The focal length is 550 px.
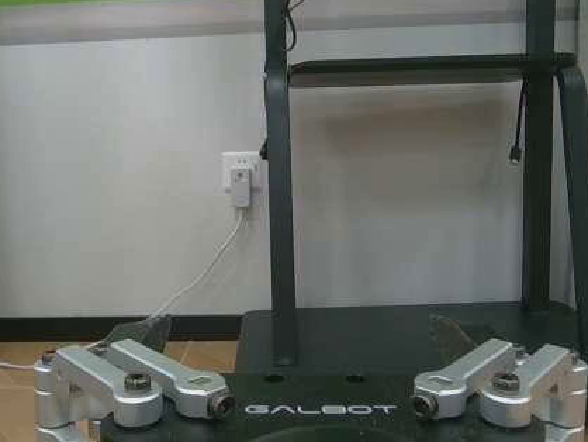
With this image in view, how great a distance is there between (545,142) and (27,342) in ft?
4.023

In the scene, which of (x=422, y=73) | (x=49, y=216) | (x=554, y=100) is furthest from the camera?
(x=49, y=216)

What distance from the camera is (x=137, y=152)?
1.229 meters

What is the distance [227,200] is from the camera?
4.082ft

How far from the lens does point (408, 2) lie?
1.174m

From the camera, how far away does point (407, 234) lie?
1254mm

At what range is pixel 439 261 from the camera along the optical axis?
1263 millimetres

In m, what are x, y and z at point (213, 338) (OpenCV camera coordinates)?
(-0.189, 0.273, 1.287)

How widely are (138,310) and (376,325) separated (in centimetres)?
55.5

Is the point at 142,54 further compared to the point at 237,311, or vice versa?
the point at 237,311

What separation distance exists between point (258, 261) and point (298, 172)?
0.223 m

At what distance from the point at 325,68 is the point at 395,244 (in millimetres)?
507

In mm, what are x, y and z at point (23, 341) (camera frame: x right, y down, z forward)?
(-641, 285, 1287)

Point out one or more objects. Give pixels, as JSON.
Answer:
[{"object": "plugged-in cable", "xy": [239, 185]}]

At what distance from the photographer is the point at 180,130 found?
4.002 ft

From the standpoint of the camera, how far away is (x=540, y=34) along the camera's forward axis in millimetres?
1071

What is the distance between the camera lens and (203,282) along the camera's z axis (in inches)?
50.19

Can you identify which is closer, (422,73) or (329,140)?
(422,73)
